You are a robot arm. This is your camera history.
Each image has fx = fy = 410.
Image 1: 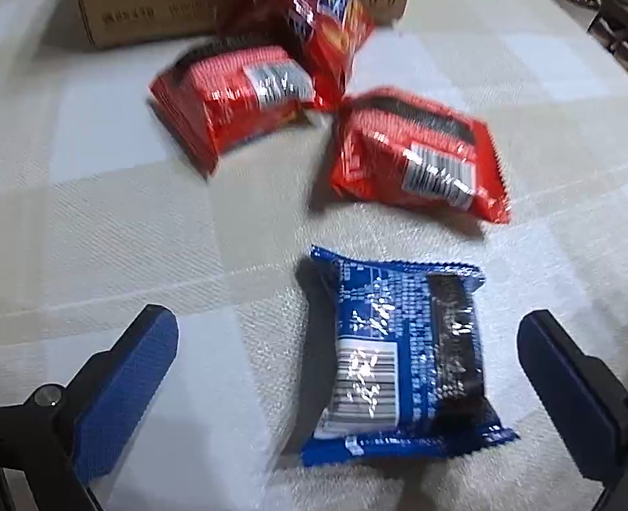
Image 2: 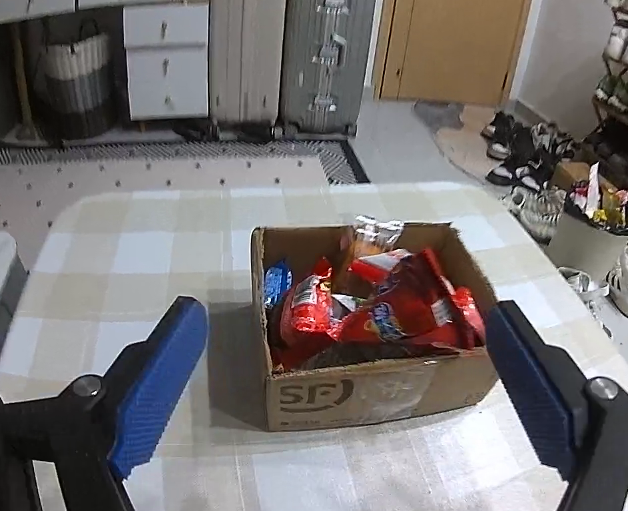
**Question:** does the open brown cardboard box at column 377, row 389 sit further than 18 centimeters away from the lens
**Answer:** Yes

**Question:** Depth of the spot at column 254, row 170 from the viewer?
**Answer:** 153.4 centimeters

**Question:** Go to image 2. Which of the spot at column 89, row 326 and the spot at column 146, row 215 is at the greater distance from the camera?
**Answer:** The spot at column 146, row 215

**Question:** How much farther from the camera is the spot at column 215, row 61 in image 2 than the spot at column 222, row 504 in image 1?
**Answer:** 130.6 centimeters

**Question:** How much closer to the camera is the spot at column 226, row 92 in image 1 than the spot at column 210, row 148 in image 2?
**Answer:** 145.8 centimeters

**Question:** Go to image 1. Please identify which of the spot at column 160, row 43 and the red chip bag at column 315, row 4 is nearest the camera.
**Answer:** The red chip bag at column 315, row 4

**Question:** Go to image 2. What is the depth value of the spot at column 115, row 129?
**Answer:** 167.3 centimeters

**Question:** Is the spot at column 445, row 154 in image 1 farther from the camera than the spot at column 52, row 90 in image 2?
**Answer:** No

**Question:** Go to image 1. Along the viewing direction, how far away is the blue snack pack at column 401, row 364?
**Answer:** 12.8 centimeters

